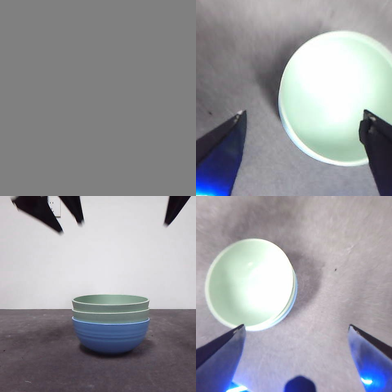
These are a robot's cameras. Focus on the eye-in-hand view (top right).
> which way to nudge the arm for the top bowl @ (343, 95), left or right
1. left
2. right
2. right
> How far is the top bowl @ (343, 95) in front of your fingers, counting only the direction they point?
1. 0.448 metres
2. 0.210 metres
2. 0.210 metres
